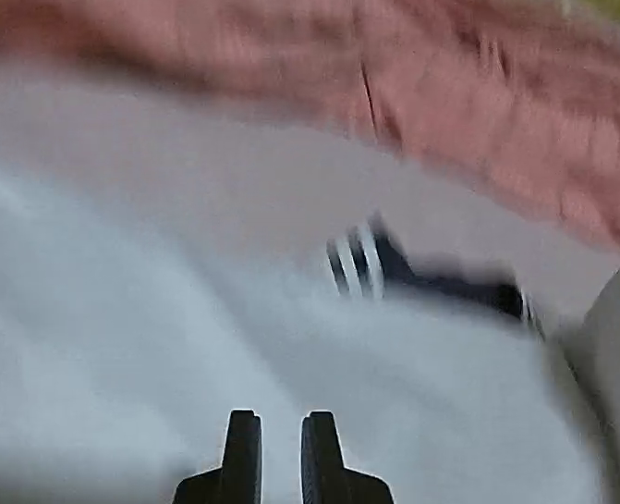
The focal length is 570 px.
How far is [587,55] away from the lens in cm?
80.7

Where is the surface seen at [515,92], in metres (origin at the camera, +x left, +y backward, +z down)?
(-0.260, -0.667, -0.202)

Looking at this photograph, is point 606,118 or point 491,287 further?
point 606,118

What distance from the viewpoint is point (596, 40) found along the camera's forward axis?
2.654 feet

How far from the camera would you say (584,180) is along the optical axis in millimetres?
653

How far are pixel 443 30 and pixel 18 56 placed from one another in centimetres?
59.3

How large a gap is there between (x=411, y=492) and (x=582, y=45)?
838mm

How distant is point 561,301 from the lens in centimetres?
48.6

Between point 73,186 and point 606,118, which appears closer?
point 73,186

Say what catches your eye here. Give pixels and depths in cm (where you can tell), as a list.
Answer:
- white-and-navy garment (110,330)
- bunched pink quilt (237,5): 54.7 cm

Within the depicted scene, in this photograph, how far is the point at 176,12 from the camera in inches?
20.12

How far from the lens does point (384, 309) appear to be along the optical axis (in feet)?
1.001

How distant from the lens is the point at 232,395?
0.703ft

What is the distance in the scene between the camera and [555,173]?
647mm

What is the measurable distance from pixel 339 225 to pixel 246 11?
27.8cm

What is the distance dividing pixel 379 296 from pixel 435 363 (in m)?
0.055

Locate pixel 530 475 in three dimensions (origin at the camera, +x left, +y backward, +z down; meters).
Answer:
(-0.108, -0.244, 0.105)

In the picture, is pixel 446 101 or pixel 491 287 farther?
pixel 446 101
